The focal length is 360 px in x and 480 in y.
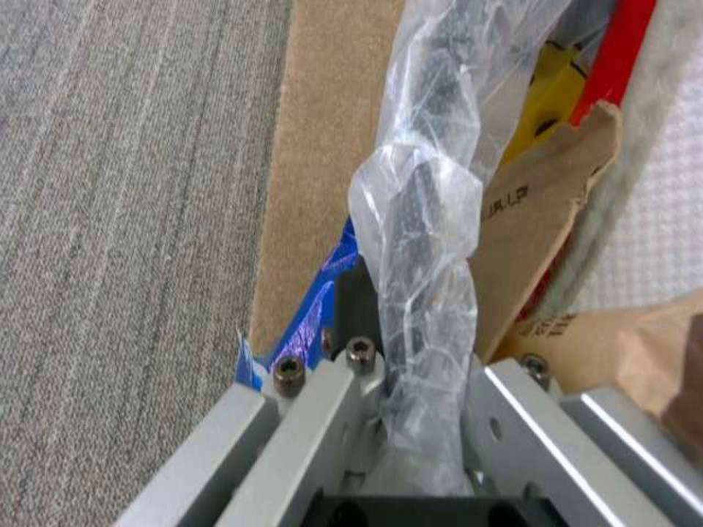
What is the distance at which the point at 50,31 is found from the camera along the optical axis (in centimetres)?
47.4

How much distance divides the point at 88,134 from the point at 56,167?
47 millimetres

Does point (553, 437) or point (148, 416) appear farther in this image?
point (148, 416)

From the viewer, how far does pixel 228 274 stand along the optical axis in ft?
1.367

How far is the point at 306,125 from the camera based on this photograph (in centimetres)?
48.5

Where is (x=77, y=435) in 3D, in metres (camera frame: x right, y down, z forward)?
(-0.270, 0.125, 0.349)

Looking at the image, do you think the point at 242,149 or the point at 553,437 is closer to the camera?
the point at 553,437

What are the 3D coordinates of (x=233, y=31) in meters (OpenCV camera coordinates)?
(-0.171, -0.256, 0.517)

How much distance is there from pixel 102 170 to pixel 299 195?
240 mm

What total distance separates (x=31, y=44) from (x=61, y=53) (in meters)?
0.036

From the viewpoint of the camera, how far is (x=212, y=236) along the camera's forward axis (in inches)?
16.85

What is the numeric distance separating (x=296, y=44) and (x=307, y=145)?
133 millimetres

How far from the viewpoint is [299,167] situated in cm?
46.5

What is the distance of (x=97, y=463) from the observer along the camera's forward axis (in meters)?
0.344

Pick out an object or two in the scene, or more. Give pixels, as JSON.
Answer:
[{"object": "crinkly liner", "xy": [417, 242]}]

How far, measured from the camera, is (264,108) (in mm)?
488

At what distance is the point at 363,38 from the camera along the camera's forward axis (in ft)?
1.776

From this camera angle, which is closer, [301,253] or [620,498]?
[620,498]
